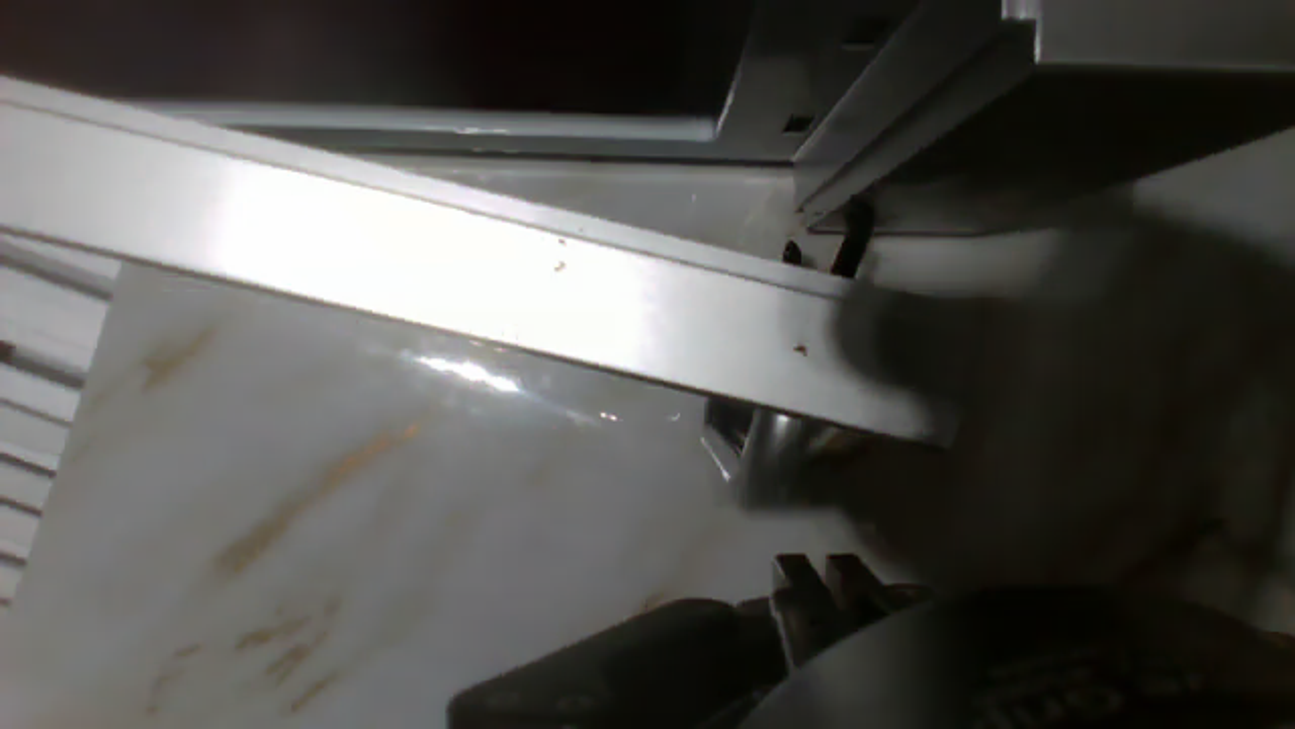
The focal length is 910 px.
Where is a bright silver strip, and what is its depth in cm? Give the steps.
Pixel: (316, 225)
Endpoints: (451, 330), (478, 213)
Size in pixels = √((478 − 451)² + (330 − 213)²) = 120 px
True size ≈ 2.2 cm
Distance = focal length × true size / size in pixels = 910 × 2.2 / 120 = 16.7 cm
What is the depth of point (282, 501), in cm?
43.9
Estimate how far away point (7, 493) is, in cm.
43.5
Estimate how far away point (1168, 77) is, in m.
0.18
